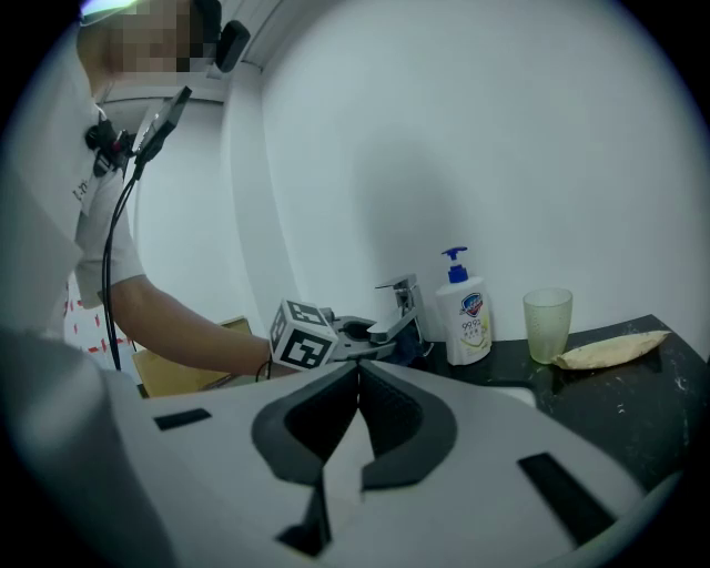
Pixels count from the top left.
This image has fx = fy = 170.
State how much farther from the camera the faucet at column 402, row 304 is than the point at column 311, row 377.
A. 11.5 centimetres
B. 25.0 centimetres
B
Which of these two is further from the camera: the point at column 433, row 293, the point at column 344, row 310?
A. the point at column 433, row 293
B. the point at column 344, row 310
B
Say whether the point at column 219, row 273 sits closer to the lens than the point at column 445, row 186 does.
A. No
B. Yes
A
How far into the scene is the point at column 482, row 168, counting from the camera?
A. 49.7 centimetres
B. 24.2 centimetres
B
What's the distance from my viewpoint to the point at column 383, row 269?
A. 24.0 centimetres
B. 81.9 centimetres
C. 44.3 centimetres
C
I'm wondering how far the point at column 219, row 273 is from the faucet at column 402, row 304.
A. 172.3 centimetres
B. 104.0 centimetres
B
